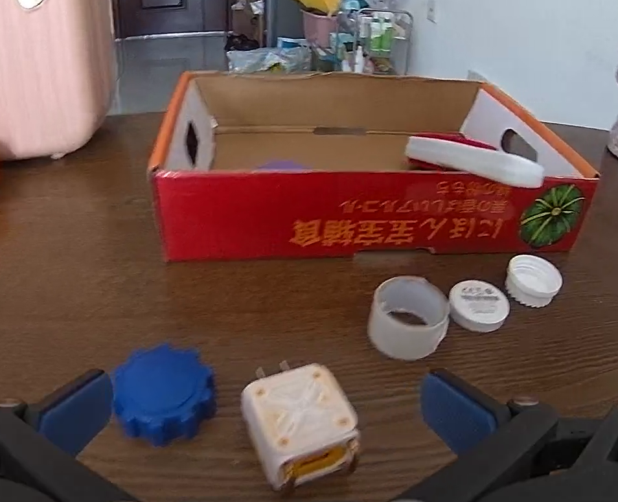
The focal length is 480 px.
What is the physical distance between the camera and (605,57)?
838 mm

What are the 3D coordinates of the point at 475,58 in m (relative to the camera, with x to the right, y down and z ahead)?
(0.547, -0.616, 1.416)

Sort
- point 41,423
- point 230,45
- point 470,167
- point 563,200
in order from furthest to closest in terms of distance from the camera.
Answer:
point 230,45 > point 563,200 > point 470,167 > point 41,423

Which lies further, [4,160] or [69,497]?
[4,160]

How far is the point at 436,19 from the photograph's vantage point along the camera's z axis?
1656mm

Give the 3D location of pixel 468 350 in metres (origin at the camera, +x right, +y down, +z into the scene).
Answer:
(0.097, 0.059, 0.277)

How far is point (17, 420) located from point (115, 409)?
149 millimetres

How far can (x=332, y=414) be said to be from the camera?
198mm

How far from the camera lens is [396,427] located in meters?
0.231

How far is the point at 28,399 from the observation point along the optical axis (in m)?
0.221

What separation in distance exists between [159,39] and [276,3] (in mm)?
1915

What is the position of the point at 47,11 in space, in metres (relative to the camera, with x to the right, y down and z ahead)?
(-0.226, -0.214, 0.344)

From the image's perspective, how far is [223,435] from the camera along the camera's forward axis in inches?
8.69

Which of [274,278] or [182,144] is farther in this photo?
[182,144]

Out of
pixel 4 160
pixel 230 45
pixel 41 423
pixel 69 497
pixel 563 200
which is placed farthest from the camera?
pixel 230 45

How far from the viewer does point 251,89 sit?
1.567ft

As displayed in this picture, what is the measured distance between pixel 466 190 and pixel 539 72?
1017 millimetres

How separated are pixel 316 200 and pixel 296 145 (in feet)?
0.648

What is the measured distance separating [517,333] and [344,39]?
2060 mm

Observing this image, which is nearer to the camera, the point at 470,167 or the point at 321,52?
the point at 470,167

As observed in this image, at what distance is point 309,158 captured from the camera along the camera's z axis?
46.7cm

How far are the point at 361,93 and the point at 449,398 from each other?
0.429 metres

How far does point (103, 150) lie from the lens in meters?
0.462
